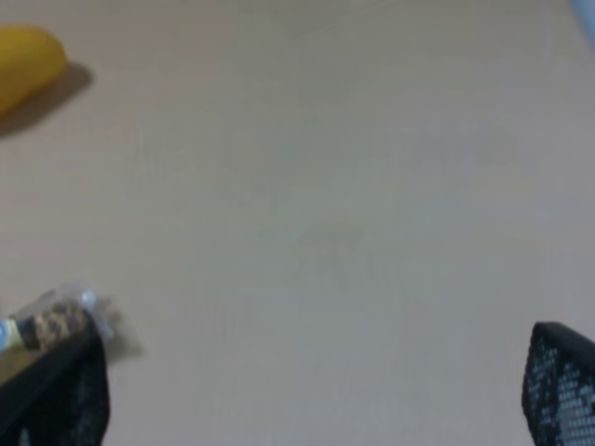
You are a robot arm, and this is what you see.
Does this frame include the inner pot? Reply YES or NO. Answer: NO.
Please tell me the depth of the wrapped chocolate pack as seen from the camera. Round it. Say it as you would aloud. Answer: Thirty-six centimetres.
